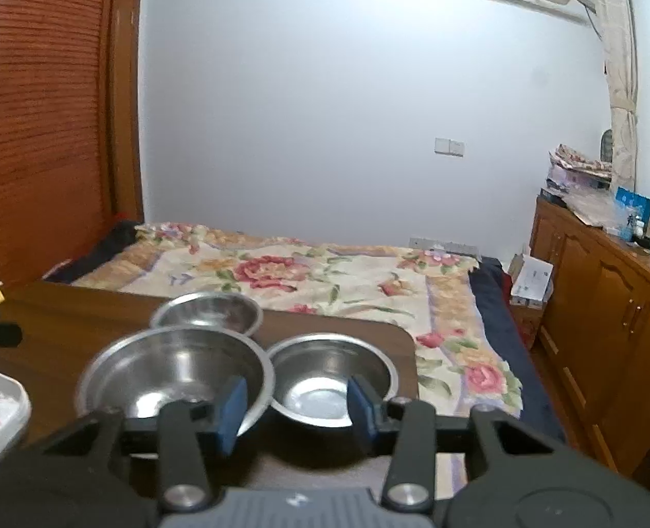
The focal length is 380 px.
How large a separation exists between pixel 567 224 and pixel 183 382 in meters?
1.851

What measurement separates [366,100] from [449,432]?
2.133 metres

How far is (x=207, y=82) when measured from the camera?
205.0 cm

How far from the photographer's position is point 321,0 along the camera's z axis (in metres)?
1.793

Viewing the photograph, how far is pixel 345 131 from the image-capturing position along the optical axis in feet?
6.742

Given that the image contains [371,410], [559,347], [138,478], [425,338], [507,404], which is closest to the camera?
[371,410]

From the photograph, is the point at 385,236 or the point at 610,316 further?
the point at 385,236

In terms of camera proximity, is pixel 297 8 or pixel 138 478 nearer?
pixel 138 478

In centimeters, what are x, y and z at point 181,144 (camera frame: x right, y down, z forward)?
(-89.9, -77.4, 220.9)

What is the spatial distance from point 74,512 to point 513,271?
2.212 metres

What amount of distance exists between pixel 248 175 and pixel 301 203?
36.6 centimetres

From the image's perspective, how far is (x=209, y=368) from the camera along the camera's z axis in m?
0.343

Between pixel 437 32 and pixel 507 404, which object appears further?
pixel 437 32

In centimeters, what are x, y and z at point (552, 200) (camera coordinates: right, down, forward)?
(125.9, -37.1, 180.4)

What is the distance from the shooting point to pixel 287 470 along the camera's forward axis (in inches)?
10.66

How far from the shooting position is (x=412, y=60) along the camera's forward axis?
185.6 cm

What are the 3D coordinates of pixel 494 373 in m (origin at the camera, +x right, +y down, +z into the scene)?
(0.409, 0.253, 0.815)

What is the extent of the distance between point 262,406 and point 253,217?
83.35 inches

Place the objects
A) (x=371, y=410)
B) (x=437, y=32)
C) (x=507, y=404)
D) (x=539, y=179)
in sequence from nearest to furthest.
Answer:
(x=371, y=410), (x=507, y=404), (x=437, y=32), (x=539, y=179)

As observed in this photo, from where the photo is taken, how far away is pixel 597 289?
1.244m

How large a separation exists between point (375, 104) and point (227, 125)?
0.882 meters

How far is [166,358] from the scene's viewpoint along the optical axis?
33.4 centimetres

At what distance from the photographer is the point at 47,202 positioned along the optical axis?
1006 mm
